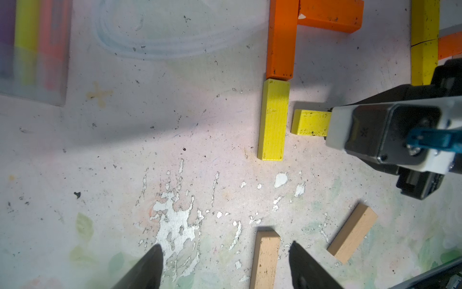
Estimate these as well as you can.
### Work out how much the end effector should move sideways and vertically to point at the orange block at column 337, row 15. Answer in centimetres. Round it.
13 right / 14 up

### Do the fingers need to come up or go down in the wrist cam's view to aim at the yellow block at column 276, row 88?
up

### Is the orange block at column 337, row 15 beyond where the jaws end up after a 12 centimetres advance along their pointing direction?
Yes.

### Should the jaws be shifted right to match up with the yellow block at column 276, row 88?
Yes.

